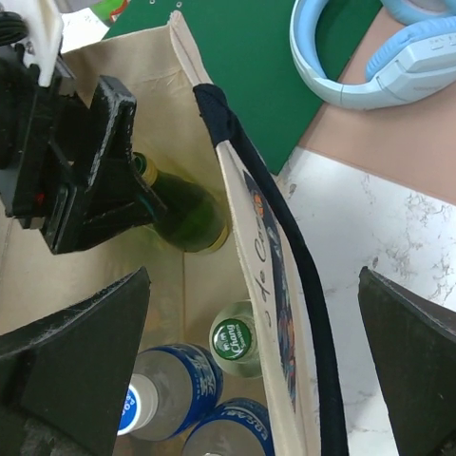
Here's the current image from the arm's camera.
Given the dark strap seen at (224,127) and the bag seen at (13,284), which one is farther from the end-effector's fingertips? the bag
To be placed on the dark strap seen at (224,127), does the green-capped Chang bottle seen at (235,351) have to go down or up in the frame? up
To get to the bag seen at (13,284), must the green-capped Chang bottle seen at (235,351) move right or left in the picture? left
